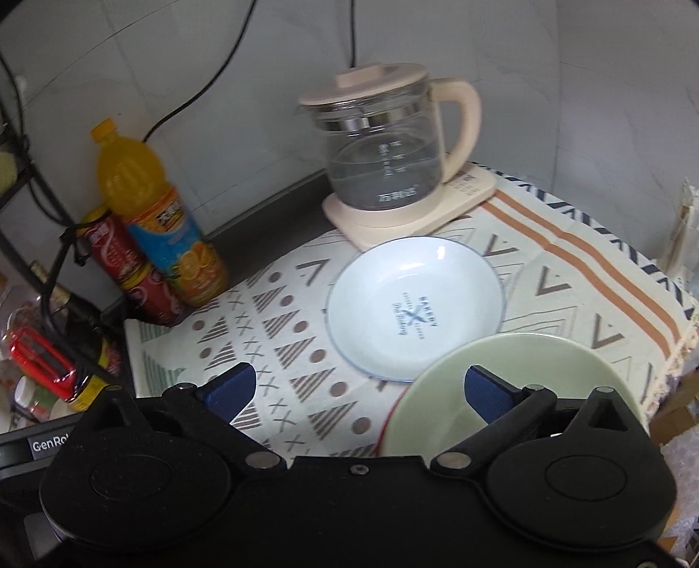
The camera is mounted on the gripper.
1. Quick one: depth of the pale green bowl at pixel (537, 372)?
It's about 0.178 meters away.
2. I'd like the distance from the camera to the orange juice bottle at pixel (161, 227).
Close to 0.313 meters.
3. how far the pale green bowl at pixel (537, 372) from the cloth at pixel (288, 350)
Around 0.242 meters.
